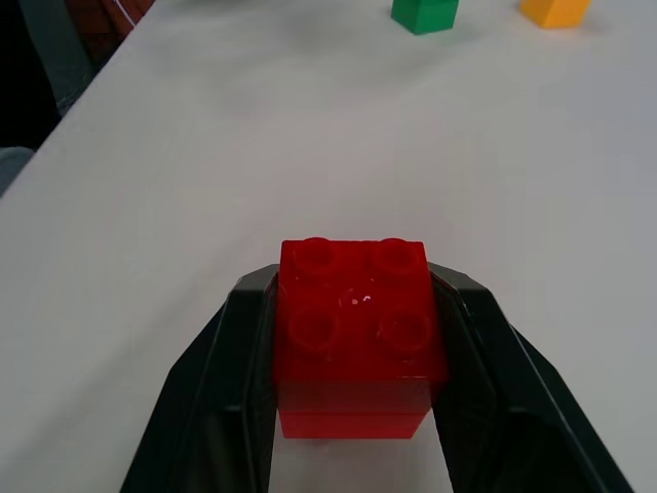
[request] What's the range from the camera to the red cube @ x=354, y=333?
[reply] 77 millimetres.
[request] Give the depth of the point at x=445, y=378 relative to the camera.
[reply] 72 millimetres.
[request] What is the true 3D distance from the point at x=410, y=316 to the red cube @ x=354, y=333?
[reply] 11 millimetres.
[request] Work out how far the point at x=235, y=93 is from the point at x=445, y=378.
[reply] 200 millimetres.
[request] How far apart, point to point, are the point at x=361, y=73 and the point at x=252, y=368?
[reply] 223 millimetres.
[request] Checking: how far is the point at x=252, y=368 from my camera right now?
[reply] 60 millimetres.
